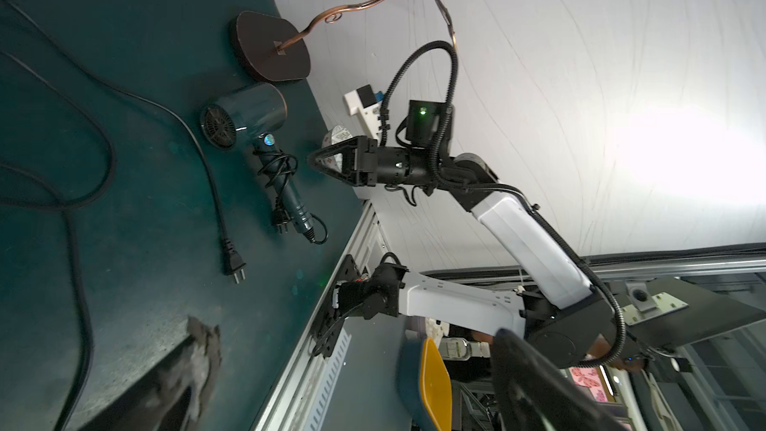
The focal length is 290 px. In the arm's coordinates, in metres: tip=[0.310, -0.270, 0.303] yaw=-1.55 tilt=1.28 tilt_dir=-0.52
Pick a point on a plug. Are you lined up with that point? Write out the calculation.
Plug: pixel (231, 259)
Spot straight below the gripper: (34, 347)
Error right in the image ~ 0.155 m
Error up in the image ~ 0.098 m
Image right, in the arm's axes = (cos(yaw), sin(yaw)) = (cos(-1.55), sin(-1.55)) = (0.021, -1.000)
Image up, in the arm's axes = (-sin(yaw), cos(yaw)) = (1.000, 0.021)
Move = error right * image right + error up * image up = 0.155 * (0.021, -1.000) + 0.098 * (1.000, 0.021) = (0.101, -0.153) m
New position = tip + move = (0.310, -0.270) + (0.101, -0.153) = (0.411, -0.423) m
Length of the move = sqrt(0.101**2 + (-0.153)**2) = 0.183 m
Lined up (within 0.02 m)? 0.183 >= 0.02, so no
